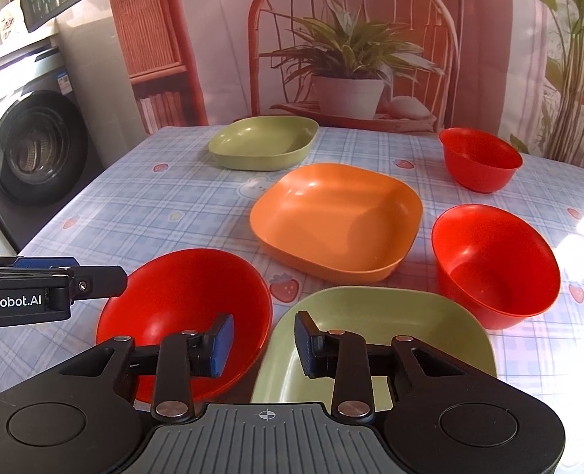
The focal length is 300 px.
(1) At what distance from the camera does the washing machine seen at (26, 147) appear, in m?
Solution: Looks like 0.890 m.
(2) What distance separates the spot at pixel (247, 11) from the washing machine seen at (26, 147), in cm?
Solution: About 109.5 cm.
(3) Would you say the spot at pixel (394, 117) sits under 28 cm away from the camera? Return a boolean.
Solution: false
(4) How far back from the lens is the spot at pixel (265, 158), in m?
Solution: Its depth is about 0.367 m.
